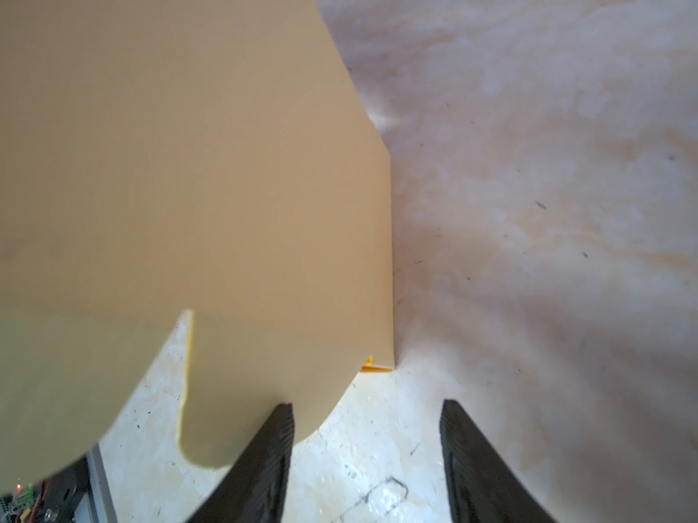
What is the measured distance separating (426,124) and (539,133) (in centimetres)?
7.7

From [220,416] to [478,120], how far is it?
0.212 meters

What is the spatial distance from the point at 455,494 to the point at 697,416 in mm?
107

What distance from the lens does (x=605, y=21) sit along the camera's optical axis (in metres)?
0.168

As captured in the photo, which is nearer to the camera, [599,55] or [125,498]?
[599,55]

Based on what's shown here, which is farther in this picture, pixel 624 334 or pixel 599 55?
pixel 599 55

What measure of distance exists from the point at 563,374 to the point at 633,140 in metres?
0.118

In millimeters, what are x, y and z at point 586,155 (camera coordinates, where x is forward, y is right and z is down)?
(153, 130, -54)

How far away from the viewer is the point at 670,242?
125mm

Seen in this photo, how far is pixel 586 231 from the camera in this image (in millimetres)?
144

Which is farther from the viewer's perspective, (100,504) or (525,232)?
(100,504)

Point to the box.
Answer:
(165, 181)

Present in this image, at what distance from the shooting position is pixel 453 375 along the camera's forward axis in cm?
15.9

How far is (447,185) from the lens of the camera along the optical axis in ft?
0.635

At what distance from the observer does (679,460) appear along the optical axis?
0.107 metres

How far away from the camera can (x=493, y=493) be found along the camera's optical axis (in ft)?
0.199

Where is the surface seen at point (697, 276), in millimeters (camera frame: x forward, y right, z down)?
(118, 148, 6)

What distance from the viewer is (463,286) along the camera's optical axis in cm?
17.0
